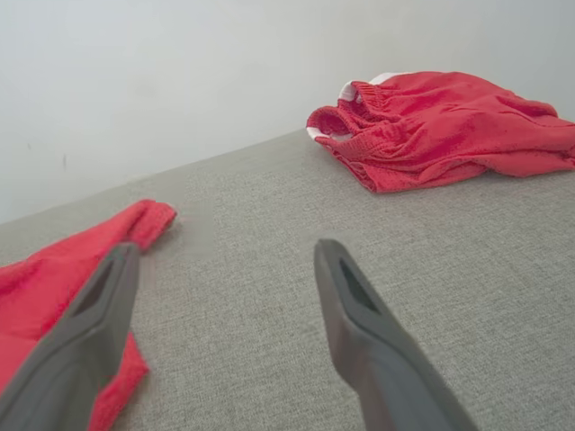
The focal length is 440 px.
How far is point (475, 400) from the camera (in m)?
0.176
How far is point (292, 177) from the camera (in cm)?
36.1
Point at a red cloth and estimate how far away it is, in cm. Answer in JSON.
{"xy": [419, 130], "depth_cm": 28.9}
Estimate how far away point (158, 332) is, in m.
0.243
